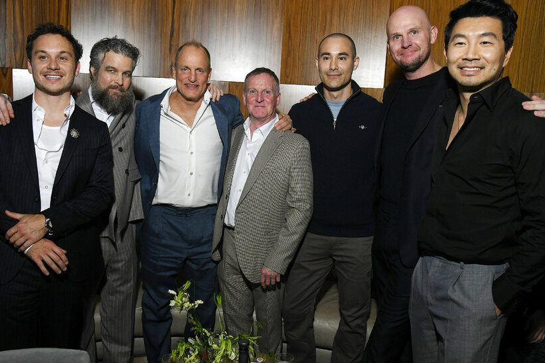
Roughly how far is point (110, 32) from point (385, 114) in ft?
7.98

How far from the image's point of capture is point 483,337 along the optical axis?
5.48ft

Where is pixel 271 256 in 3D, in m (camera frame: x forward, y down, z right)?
(2.37, 0.39, 0.00)

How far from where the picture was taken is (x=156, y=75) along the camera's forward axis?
3739 mm

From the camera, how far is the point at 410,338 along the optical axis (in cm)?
225

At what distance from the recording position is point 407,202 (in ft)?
6.67

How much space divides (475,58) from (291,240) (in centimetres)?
119

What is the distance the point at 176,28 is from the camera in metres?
3.70

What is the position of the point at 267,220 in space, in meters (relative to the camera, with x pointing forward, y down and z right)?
(2.38, 0.20, -0.02)

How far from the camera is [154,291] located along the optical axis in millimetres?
2597

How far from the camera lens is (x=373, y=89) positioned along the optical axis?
3603mm

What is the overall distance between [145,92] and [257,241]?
6.18 ft

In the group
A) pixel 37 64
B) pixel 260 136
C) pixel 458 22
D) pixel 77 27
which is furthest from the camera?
pixel 77 27

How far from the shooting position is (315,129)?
255 cm

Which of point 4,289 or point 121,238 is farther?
point 121,238

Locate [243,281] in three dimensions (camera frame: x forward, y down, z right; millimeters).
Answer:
(2477, 537, -154)

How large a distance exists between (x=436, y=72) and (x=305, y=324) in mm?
1530

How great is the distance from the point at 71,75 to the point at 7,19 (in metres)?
1.88

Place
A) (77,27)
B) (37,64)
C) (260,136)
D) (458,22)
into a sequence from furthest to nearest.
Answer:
1. (77,27)
2. (260,136)
3. (37,64)
4. (458,22)

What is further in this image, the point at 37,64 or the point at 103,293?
the point at 103,293

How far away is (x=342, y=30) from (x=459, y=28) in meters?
1.99

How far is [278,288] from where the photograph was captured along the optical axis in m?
2.50

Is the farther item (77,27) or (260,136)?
(77,27)
